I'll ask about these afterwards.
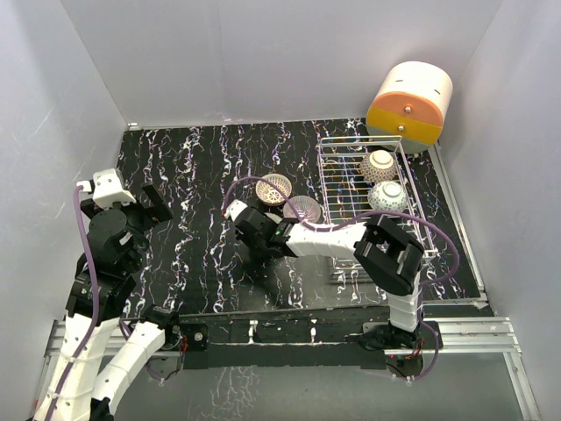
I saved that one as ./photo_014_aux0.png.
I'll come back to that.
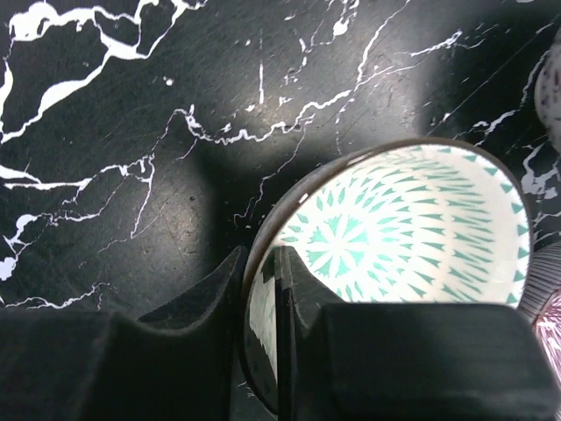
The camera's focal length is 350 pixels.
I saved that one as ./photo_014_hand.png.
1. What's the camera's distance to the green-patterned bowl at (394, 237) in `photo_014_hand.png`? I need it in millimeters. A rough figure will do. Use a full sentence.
The distance from the camera to the green-patterned bowl at (394, 237) in `photo_014_hand.png` is 171 millimetres.
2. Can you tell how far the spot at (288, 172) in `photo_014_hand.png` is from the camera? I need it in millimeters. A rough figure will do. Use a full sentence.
The distance from the camera to the spot at (288, 172) in `photo_014_hand.png` is 168 millimetres.
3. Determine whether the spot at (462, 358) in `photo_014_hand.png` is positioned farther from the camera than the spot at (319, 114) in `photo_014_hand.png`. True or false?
false
